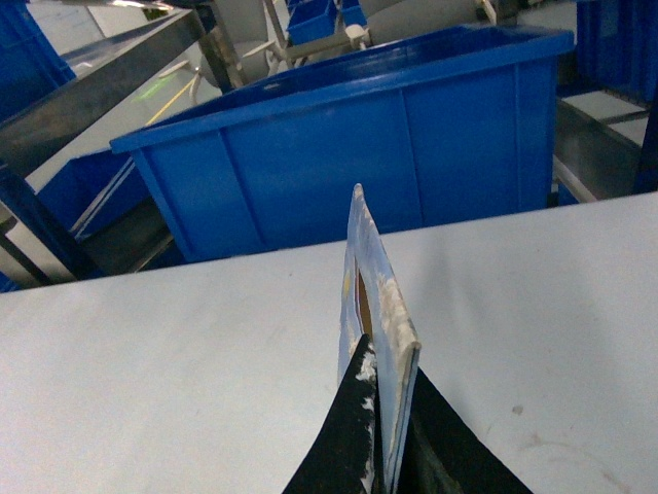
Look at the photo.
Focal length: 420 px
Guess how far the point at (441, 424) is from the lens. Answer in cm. 7 cm
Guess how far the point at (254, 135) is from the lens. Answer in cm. 42 cm
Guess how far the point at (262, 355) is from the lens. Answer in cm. 32 cm
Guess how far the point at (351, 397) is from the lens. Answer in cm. 7 cm
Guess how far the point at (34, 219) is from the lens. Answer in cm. 47 cm
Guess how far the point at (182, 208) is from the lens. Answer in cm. 49 cm
